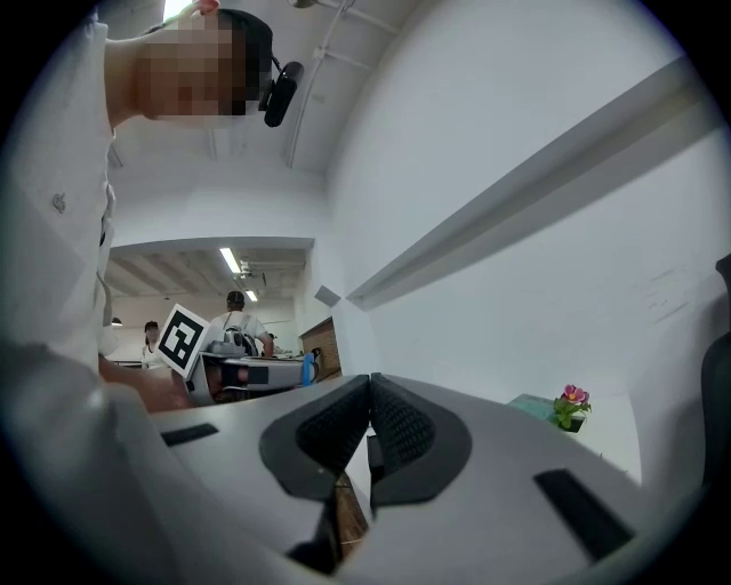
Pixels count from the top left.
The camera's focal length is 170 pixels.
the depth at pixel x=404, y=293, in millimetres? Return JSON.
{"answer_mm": 996}
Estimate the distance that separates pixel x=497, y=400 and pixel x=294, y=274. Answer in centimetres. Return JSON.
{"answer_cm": 478.1}
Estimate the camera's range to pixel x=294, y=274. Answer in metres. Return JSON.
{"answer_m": 4.477}
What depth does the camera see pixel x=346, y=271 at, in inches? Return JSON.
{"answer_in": 53.2}
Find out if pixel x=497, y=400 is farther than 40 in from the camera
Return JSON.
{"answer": false}
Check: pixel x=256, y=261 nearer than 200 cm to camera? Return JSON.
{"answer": false}
